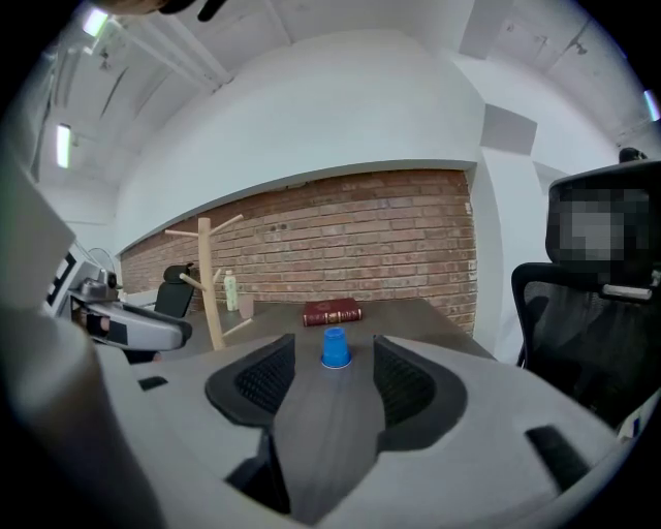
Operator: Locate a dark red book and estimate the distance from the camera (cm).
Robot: (332, 311), 56.8 centimeters
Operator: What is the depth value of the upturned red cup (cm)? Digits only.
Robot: not in the image
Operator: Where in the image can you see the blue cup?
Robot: (334, 347)
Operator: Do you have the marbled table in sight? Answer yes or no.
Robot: no
